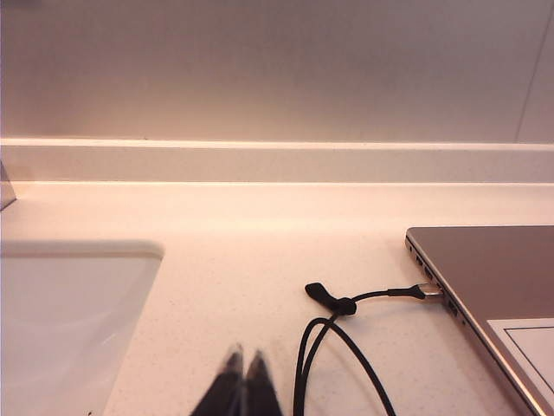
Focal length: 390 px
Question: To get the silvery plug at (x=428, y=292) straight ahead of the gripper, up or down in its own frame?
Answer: down

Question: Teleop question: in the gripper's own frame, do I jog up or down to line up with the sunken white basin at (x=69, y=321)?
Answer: down

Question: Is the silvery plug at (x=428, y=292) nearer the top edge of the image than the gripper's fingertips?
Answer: yes

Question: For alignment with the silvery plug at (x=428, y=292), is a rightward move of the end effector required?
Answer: yes

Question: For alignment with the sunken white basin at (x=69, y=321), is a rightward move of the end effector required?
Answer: no

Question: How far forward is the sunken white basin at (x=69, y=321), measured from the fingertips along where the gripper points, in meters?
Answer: 0.142 meters

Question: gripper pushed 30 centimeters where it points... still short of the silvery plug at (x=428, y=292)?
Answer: no

